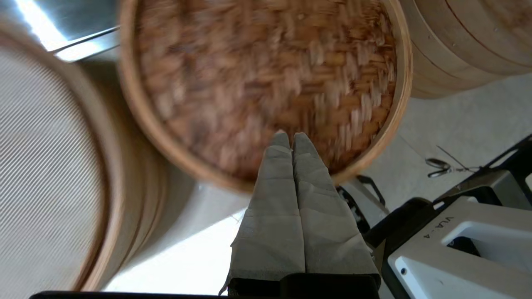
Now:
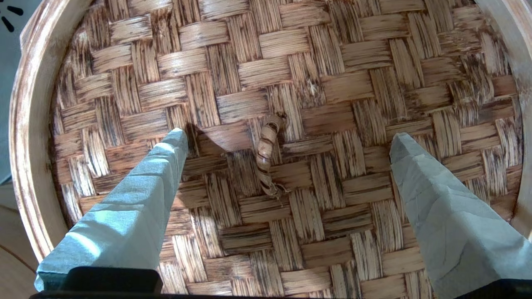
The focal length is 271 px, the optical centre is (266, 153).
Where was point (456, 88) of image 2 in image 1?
[367, 34]
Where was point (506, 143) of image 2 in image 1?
[389, 68]
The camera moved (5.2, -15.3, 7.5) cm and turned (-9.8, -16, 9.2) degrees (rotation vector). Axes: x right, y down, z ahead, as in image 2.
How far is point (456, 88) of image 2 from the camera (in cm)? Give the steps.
In image 1: (367, 34)
Lens distortion: small
With the camera's turn undone = (367, 34) rotated by (9.8, 16, -9.2) degrees = (452, -80)
Disparity in y = -80 - 88 = -168 px
Pixels from centre = -80 - 153 = -233 px
Depth = (focal length * move down - pixels from centre * move ahead) / disparity = (271 * (-15.3) - (-233) * 7.5) / (-168) = (-4146.3 - (-1747.5)) / (-168) = -2398.8 / (-168) = 14.3 cm
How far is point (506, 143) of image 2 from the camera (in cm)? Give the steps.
In image 1: (389, 68)
Lens distortion: small
With the camera's turn undone = (389, 68) rotated by (9.8, 16, -9.2) degrees = (489, -42)
Disparity in y = -42 - 143 = -185 px
Pixels from centre = -42 - 153 = -195 px
Depth = (focal length * move down - pixels from centre * move ahead) / disparity = (271 * (-15.3) - (-195) * 7.5) / (-185) = (-4146.3 - (-1462.5)) / (-185) = -2683.8 / (-185) = 14.5 cm
